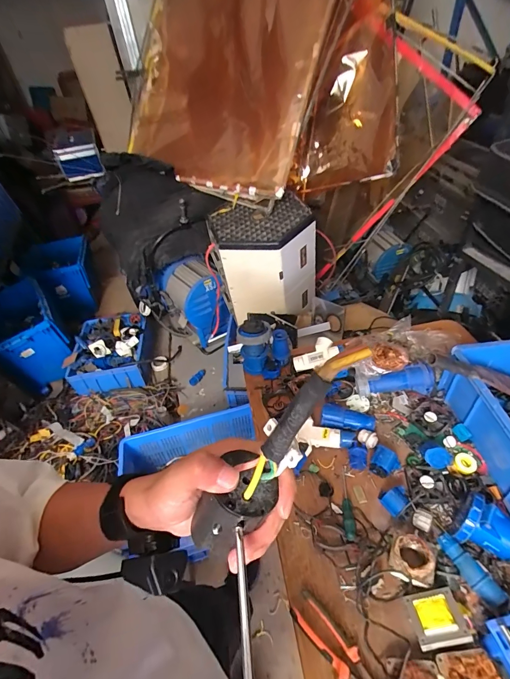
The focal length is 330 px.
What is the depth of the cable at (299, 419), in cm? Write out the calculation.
Edge pixels: (368, 346), (242, 496)
Actual size: about 11.8 cm
Apparent size = sqrt((368 - 242)^2 + (496 - 346)^2) = 196 px
Depth = focal length * actual size / apparent size = 330 * 11.8 / 196 = 19.9 cm
